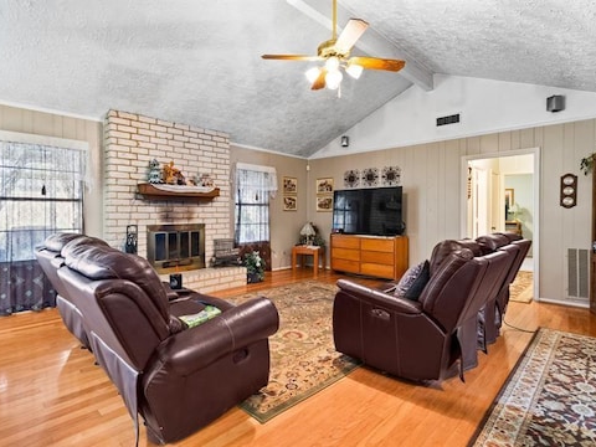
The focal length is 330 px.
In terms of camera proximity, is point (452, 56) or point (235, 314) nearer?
point (235, 314)

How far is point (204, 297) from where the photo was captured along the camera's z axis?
287cm

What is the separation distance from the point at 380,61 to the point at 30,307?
4771 mm

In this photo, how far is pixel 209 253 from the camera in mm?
5571

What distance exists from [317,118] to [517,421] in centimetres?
528

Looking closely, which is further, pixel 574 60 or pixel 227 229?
pixel 227 229

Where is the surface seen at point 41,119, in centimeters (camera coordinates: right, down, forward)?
(-327, -132, 393)

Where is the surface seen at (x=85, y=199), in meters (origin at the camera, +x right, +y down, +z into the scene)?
(-2.95, -0.33, 4.31)

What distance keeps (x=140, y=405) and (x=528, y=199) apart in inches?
434

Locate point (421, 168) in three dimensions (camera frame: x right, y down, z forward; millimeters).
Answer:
(2161, -983, 6152)

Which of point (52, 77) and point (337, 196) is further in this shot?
point (337, 196)

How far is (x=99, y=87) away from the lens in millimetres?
3879

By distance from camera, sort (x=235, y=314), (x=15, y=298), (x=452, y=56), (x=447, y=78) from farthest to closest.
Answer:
(x=447, y=78), (x=452, y=56), (x=15, y=298), (x=235, y=314)

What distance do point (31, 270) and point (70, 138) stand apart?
177 centimetres

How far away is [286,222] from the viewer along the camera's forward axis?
7.24m

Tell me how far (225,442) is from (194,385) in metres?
0.35

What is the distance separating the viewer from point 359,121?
22.3 ft

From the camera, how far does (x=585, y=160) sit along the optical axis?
469 centimetres

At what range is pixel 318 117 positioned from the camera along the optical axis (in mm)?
6205

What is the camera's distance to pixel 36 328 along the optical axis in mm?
3317

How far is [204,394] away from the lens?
5.90 ft

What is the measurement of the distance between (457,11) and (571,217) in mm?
3375

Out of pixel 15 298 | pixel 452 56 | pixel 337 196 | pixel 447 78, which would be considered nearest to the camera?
pixel 15 298
